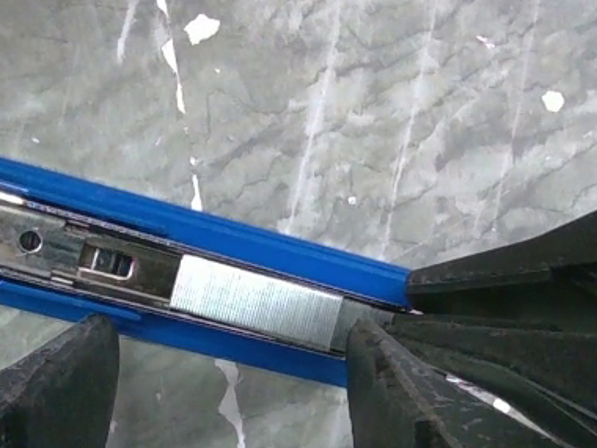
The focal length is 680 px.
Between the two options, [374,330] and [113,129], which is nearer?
[374,330]

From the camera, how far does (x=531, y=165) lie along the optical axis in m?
0.212

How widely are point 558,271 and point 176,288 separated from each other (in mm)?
75

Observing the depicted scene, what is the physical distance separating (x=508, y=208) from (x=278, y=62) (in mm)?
84

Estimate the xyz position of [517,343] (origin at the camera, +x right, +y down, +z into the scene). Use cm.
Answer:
(3.8, 2.1, 12.0)

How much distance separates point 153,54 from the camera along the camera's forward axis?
0.167 m

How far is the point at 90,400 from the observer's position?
12.0cm

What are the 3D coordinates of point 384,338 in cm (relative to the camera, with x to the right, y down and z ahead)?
(1.6, 2.1, 12.7)

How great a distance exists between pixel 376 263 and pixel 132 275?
0.233 ft

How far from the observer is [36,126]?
15.6 centimetres

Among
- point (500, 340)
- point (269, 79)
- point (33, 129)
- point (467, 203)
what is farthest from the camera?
point (467, 203)

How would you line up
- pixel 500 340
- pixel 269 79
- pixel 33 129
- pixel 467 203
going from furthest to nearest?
1. pixel 467 203
2. pixel 269 79
3. pixel 33 129
4. pixel 500 340

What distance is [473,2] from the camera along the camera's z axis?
0.203 metres

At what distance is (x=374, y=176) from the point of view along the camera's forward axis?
0.191 m

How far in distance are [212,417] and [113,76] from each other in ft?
0.294

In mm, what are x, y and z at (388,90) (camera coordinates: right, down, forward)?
(25, -37, 192)

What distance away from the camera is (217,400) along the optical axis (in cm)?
17.5

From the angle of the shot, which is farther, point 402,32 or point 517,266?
point 402,32

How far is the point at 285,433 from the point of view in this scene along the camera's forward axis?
0.597 feet

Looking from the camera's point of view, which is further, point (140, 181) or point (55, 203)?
point (140, 181)

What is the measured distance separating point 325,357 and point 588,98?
0.415 ft

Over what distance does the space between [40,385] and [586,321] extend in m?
0.097

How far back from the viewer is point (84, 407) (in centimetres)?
11.5
